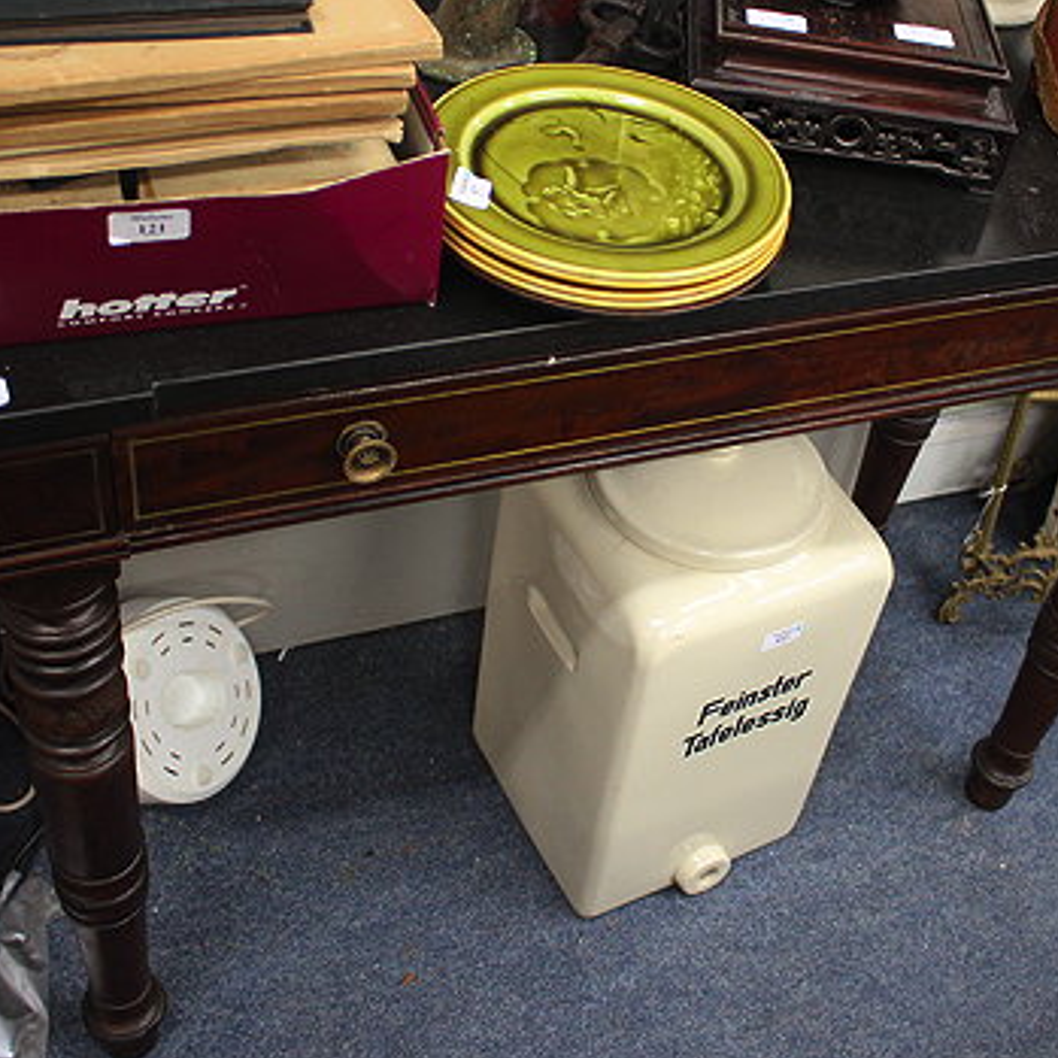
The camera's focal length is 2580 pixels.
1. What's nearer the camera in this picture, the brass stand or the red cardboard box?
The red cardboard box
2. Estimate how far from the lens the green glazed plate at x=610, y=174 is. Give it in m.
1.49m
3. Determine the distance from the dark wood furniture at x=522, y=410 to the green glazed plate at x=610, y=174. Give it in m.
0.16m
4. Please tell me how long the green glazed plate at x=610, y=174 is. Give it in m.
0.20m
